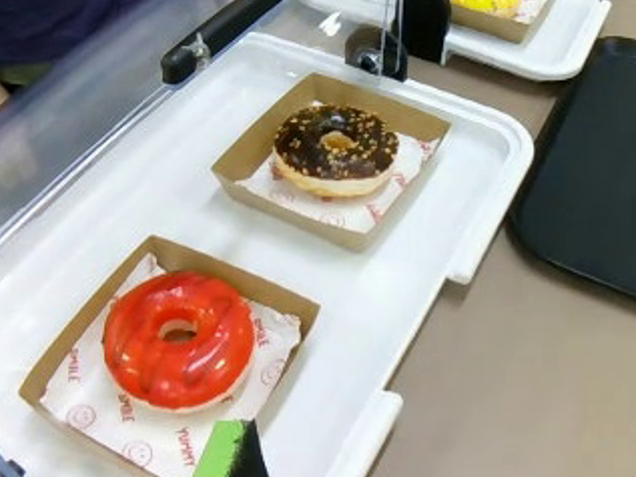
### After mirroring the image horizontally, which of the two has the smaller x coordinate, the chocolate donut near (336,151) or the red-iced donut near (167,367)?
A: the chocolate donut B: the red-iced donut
A

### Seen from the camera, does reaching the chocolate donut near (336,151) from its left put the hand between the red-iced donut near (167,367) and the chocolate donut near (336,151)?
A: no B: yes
B

